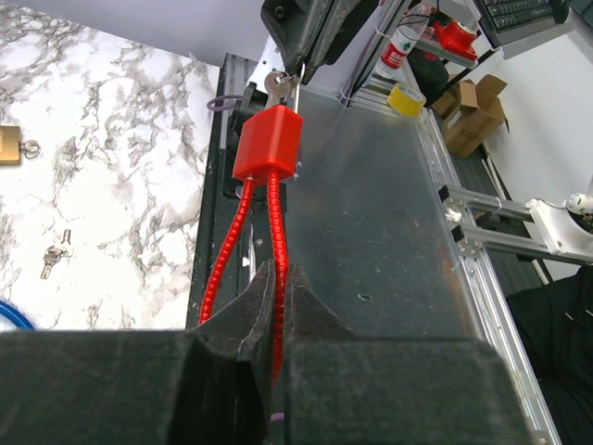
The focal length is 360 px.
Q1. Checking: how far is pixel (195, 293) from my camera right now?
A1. The camera is 51.0 centimeters from pixel (195, 293).

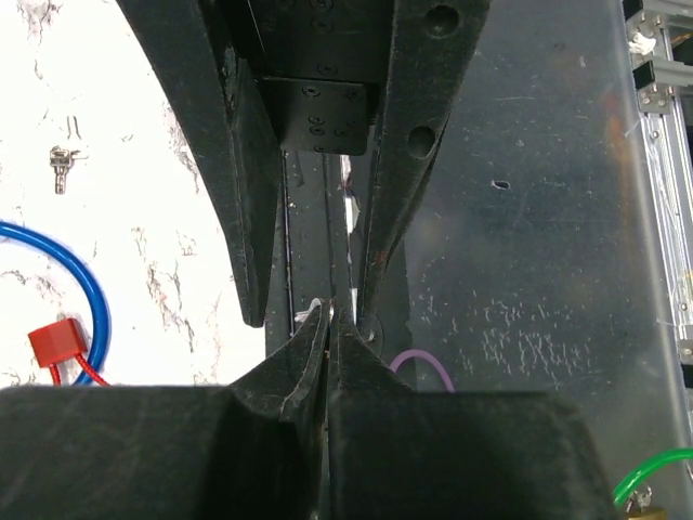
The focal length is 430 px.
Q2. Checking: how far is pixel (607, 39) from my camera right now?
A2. The camera is 59.8 centimeters from pixel (607, 39).

